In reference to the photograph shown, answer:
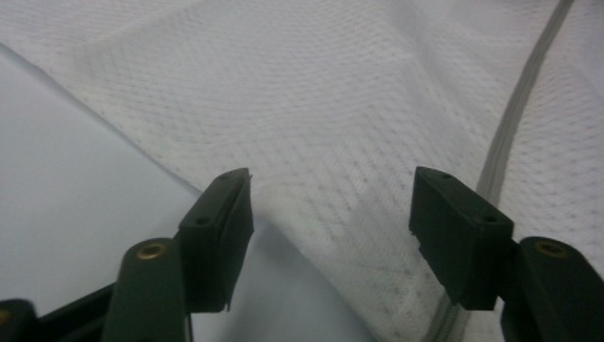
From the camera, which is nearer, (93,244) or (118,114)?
(93,244)

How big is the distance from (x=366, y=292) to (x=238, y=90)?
125 millimetres

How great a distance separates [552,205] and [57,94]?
0.26m

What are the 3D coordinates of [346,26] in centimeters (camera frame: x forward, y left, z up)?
(22.0, -3.3, 10.3)

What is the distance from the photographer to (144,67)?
180 millimetres

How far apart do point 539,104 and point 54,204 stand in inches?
10.23

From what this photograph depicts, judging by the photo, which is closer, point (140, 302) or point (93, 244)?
point (140, 302)

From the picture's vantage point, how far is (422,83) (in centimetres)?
18.7

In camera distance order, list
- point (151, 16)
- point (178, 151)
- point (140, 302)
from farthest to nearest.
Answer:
1. point (151, 16)
2. point (178, 151)
3. point (140, 302)

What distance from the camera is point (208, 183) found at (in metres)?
0.14

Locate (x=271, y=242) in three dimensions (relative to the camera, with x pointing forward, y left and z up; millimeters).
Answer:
(127, 12, -30)

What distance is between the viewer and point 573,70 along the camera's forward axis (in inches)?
8.03

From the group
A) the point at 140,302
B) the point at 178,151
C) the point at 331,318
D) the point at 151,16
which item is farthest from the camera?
the point at 151,16

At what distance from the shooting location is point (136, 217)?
5.01 inches

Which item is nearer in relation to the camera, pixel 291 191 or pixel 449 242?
pixel 449 242

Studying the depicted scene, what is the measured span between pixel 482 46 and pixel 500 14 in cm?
5.6

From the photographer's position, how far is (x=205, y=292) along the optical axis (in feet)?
0.23

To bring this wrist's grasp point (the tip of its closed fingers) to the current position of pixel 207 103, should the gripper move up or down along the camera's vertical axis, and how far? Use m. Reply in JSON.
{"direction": "up", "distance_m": 0.043}

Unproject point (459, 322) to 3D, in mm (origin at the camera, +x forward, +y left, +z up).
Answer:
(93, -48, -46)

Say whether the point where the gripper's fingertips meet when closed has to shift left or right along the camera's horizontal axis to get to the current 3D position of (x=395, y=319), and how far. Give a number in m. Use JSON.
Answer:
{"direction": "right", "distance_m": 0.023}

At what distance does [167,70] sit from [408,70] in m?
0.15

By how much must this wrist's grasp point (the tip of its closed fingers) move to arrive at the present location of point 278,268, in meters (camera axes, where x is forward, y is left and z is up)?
(0.009, 0.019, -0.032)

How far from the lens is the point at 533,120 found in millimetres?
178

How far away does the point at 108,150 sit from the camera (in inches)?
5.70

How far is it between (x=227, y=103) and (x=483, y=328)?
0.488 feet

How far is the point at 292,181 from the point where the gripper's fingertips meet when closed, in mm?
29

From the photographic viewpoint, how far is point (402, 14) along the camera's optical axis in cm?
23.4
